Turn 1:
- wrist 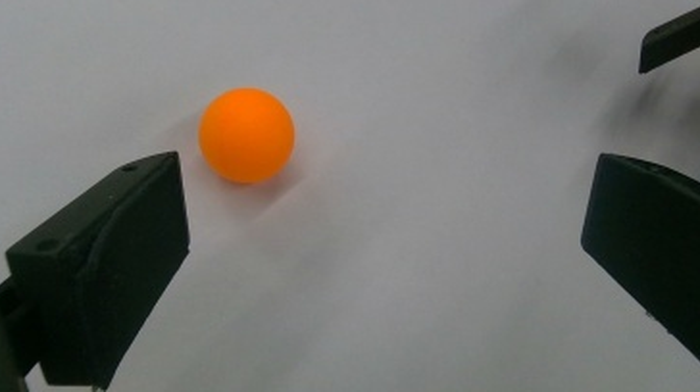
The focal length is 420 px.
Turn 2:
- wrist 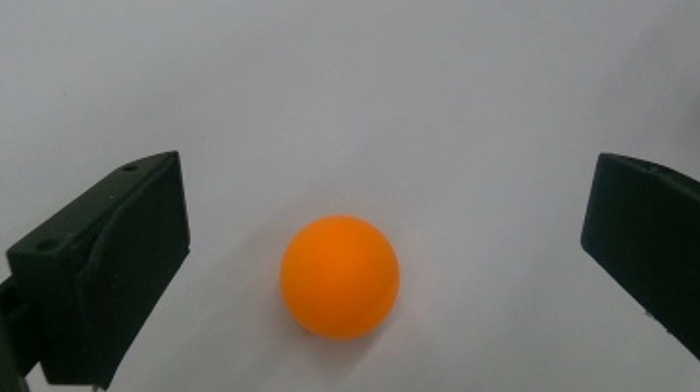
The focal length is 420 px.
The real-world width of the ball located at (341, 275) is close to 38 millimeters.
